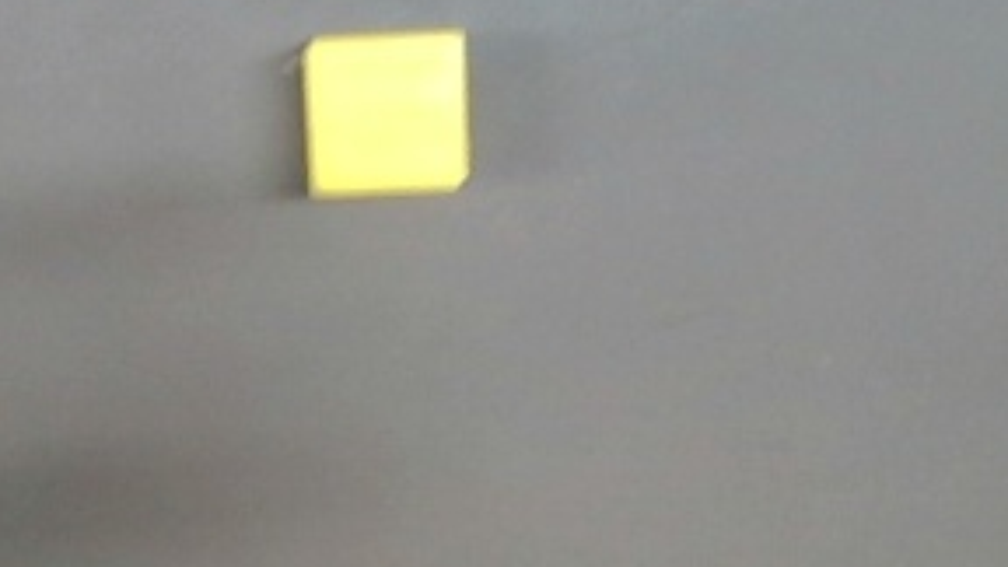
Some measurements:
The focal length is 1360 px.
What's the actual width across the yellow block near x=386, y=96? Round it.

The width across the yellow block near x=386, y=96 works out to 0.05 m.

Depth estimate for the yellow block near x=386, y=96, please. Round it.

The z-distance from the camera to the yellow block near x=386, y=96 is 0.44 m.

